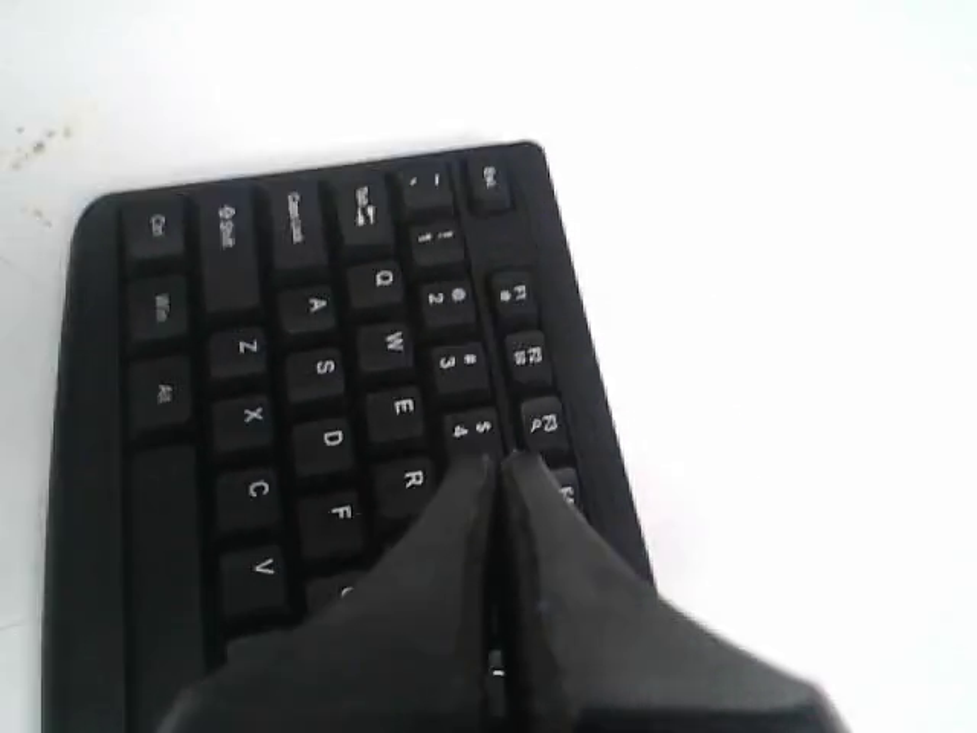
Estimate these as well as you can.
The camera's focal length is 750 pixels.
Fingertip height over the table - 9.3 cm
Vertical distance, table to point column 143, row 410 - 2.1 cm
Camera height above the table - 21.6 cm
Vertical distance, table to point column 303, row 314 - 2.2 cm
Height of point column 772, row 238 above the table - 0.0 cm
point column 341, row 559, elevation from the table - 2.2 cm
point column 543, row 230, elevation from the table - 1.9 cm
